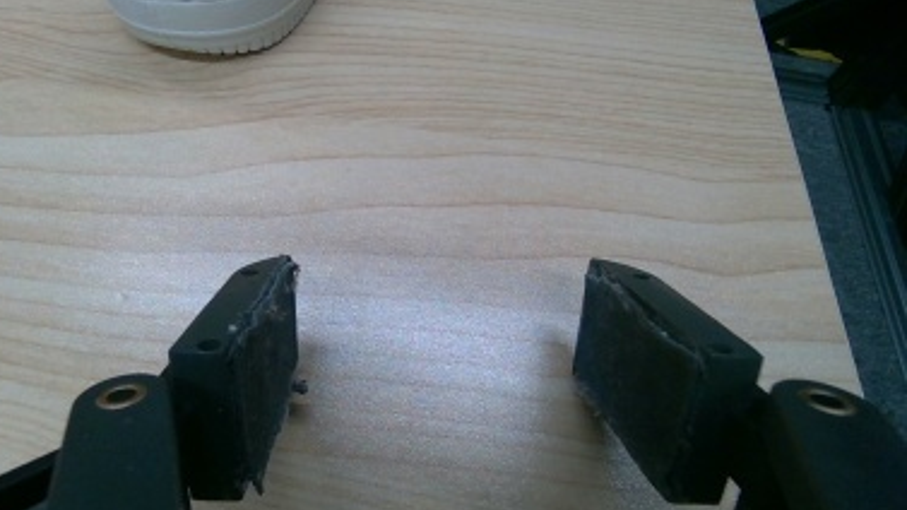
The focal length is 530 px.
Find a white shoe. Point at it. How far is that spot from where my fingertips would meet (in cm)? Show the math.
Where the fingertips would meet: pixel (437, 309), depth ≈ 11.2 cm
White shoe: pixel (200, 20), depth ≈ 13.8 cm
Forward = object depth − fingertip depth = 13.8 − 11.2 = 2.6 cm
Right of the fingertips ≈ -6.1 cm
Down from the fingertips ≈ -7.5 cm
Total distance = √(forward² + right² + down²) = √(2.6² + (-6.1)² + (-7.5)²) = 10.0 cm
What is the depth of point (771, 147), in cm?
13.6
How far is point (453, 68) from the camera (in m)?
0.15
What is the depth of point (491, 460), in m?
0.10
